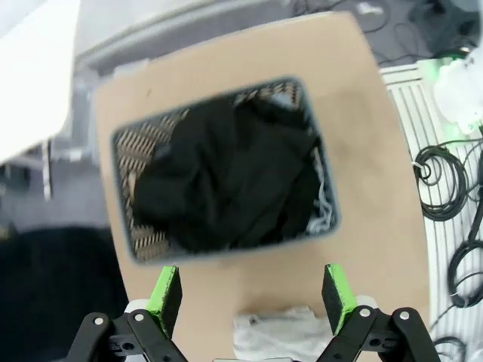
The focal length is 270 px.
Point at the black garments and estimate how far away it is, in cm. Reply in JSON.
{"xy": [227, 182], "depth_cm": 32.1}
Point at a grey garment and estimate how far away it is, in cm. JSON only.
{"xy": [283, 332], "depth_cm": 40.1}
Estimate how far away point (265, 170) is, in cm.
29.2
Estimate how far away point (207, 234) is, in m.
0.370
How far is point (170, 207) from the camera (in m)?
0.350
